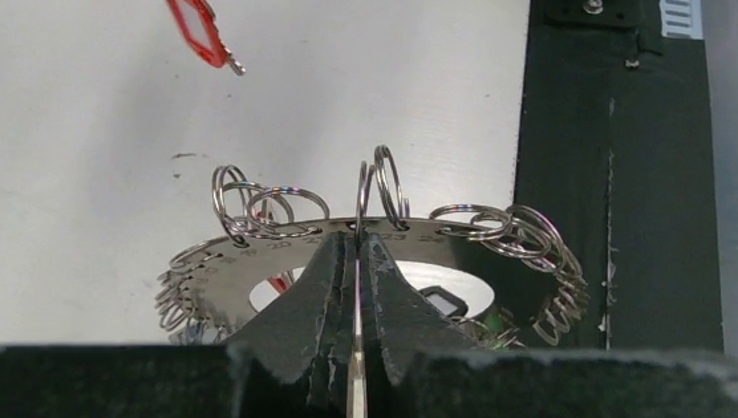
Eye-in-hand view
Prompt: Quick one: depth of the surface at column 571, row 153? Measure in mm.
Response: 393 millimetres

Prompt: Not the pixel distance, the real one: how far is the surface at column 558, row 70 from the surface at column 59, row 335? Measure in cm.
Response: 38.4 centimetres

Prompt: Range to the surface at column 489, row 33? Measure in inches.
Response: 17.0 inches

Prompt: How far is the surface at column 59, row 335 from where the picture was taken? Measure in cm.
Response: 36.8 centimetres

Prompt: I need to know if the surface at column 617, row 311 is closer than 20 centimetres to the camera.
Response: No

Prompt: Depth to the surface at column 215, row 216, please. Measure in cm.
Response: 39.0 centimetres

